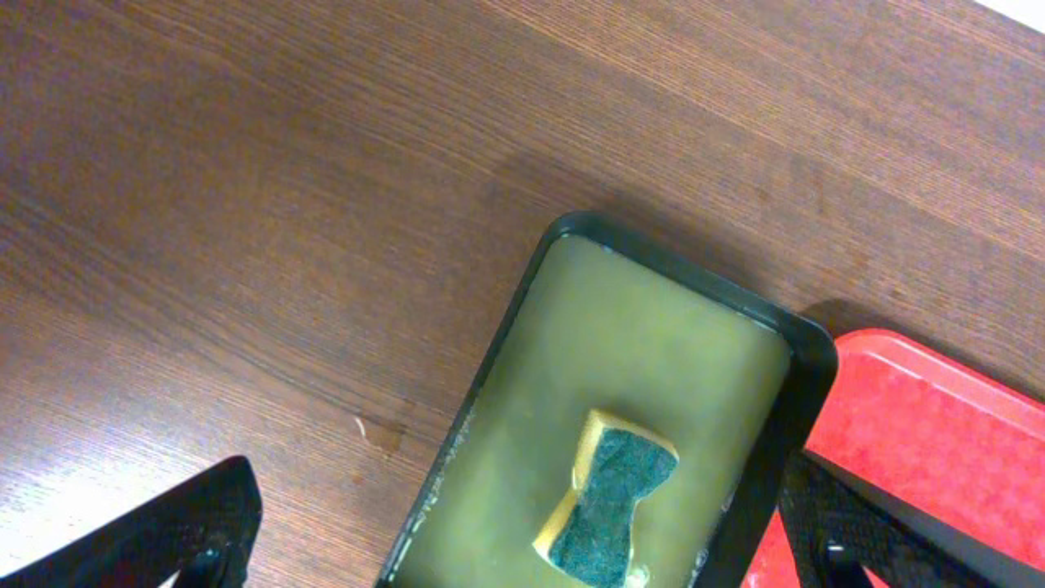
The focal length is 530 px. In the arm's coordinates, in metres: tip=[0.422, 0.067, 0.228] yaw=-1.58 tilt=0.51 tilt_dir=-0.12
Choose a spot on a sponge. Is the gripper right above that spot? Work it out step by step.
Sponge: at (626, 463)
Going straight down, the gripper lands at: (499, 368)
Offset right in the picture: about 0.073 m
Offset up in the picture: about -0.051 m
Picture right, in the arm's axes = (cos(yaw), sin(yaw)) = (cos(-1.58), sin(-1.58)) = (-0.009, -1.000)
Picture up, in the arm's axes = (-sin(yaw), cos(yaw)) = (1.000, -0.009)
Move = offset right * picture right + offset up * picture up = 0.073 * (-0.009, -1.000) + (-0.051) * (1.000, -0.009) = (-0.052, -0.073) m
Goal = tip + move = (0.422, 0.067) + (-0.052, -0.073) = (0.370, -0.006) m
Length of the move = sqrt((-0.052)^2 + (-0.073)^2) = 0.090 m
Lined up (within 0.02 m)? 0.090 >= 0.02, so no
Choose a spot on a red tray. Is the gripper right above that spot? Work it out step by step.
Red tray: at (926, 430)
Going straight down, the gripper lands at: (499, 368)
Offset right in the picture: about 0.281 m
Offset up in the picture: about -0.038 m
Picture right, in the arm's axes = (cos(yaw), sin(yaw)) = (cos(-1.58), sin(-1.58)) = (-0.009, -1.000)
Picture up, in the arm's axes = (-sin(yaw), cos(yaw)) = (1.000, -0.009)
Move = offset right * picture right + offset up * picture up = 0.281 * (-0.009, -1.000) + (-0.038) * (1.000, -0.009) = (-0.041, -0.281) m
Goal = tip + move = (0.422, 0.067) + (-0.041, -0.281) = (0.381, -0.214) m
Length of the move = sqrt((-0.041)^2 + (-0.281)^2) = 0.284 m
Lined up (within 0.02 m)? 0.284 >= 0.02, so no
